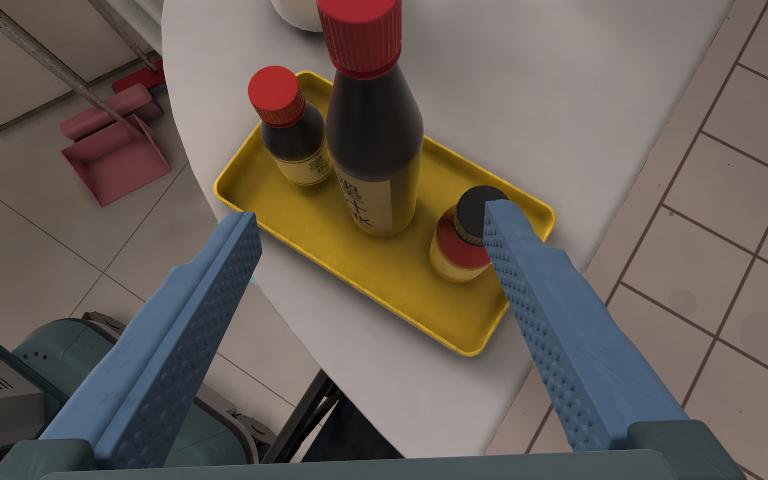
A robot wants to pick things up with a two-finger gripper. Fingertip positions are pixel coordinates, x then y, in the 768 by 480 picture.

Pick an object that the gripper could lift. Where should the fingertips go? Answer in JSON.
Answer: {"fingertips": [[363, 314], [376, 276]]}

